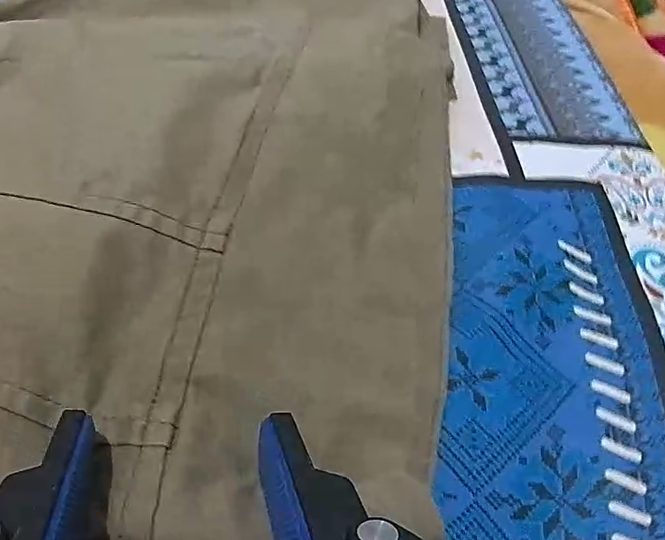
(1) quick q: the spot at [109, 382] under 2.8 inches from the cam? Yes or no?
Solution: no
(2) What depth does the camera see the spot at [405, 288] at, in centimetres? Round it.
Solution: about 17 centimetres
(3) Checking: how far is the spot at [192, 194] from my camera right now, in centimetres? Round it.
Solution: about 16 centimetres
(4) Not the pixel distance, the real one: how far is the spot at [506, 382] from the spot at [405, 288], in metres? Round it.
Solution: about 0.04 metres
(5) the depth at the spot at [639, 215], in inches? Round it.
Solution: about 8 inches
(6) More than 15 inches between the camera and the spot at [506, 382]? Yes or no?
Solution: no
